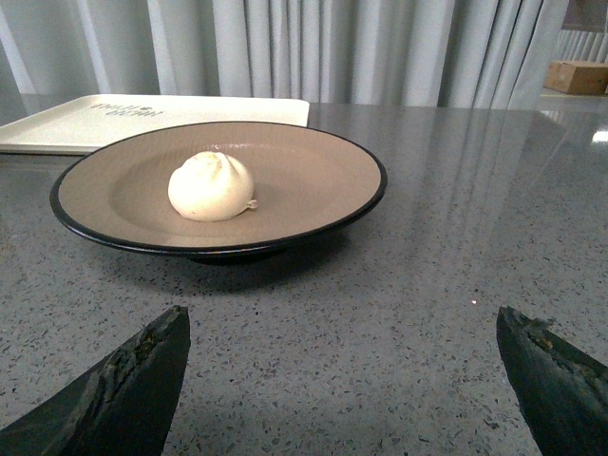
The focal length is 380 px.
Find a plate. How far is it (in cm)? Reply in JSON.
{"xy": [313, 175], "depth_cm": 30.8}
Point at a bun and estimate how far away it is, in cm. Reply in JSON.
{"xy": [211, 187], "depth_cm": 23.5}
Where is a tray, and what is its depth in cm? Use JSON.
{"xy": [58, 127], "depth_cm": 52.1}
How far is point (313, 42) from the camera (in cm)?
63.2
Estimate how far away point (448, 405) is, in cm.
16.1
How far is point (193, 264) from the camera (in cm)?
24.7
